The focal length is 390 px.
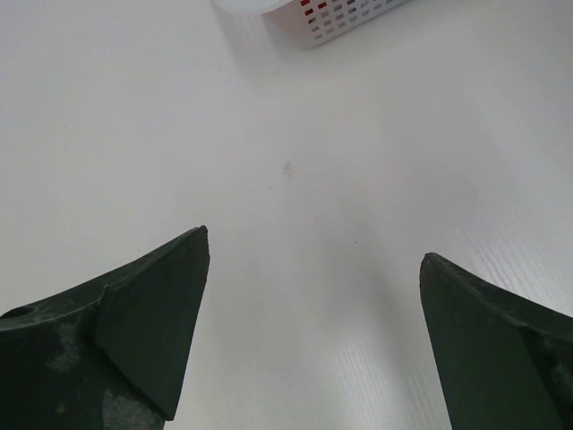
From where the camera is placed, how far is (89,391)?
7.8 cm

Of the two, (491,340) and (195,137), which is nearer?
(491,340)

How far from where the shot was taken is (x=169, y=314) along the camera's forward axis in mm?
118

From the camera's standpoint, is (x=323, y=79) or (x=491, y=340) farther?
(x=323, y=79)

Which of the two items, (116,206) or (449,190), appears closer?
(449,190)

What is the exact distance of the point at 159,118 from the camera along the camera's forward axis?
0.38 meters

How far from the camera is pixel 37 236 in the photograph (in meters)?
0.40

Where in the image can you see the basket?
(337, 15)

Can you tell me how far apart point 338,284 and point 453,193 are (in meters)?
0.11

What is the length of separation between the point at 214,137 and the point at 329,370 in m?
0.22

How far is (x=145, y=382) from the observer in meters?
0.10

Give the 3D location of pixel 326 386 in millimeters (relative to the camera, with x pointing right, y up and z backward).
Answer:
(29, -124, -277)

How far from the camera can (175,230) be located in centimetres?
34.7

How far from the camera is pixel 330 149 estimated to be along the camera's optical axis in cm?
31.6

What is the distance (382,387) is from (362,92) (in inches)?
9.00

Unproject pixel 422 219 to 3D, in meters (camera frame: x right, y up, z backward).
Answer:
(0.101, -0.003, -0.281)

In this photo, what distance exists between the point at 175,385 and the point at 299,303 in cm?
18.0

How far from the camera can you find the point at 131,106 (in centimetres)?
39.5
